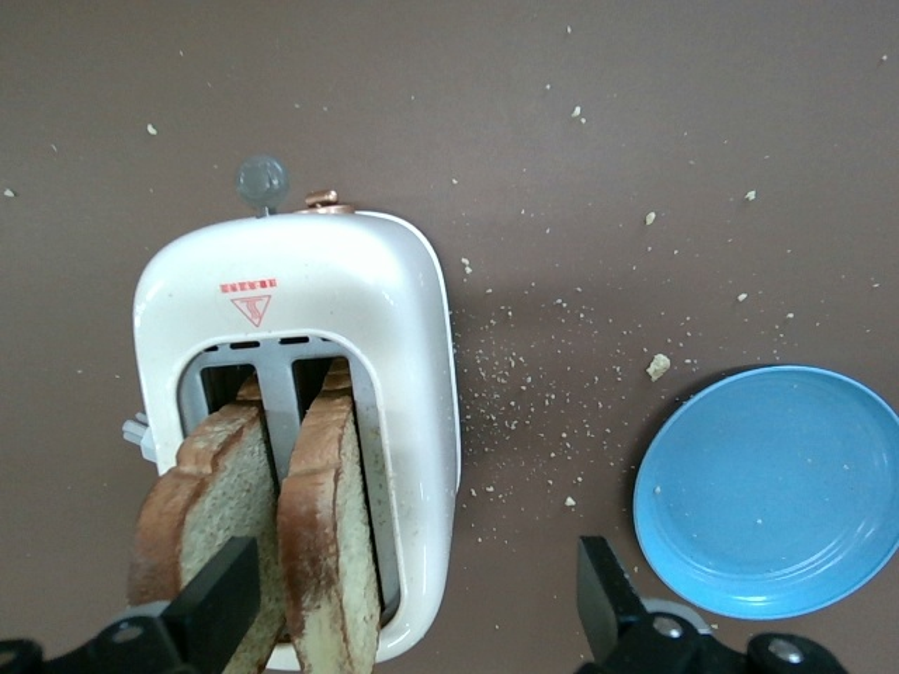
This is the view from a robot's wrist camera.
<question>Which side of the photo is the blue plate at pixel 766,499 on, left or right? Return JSON.</question>
<answer>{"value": "right"}</answer>
<question>If this photo were mirrored side-to-side, on which side of centre would the blue plate at pixel 766,499 be: left or right? Return JSON.</question>
<answer>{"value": "left"}</answer>
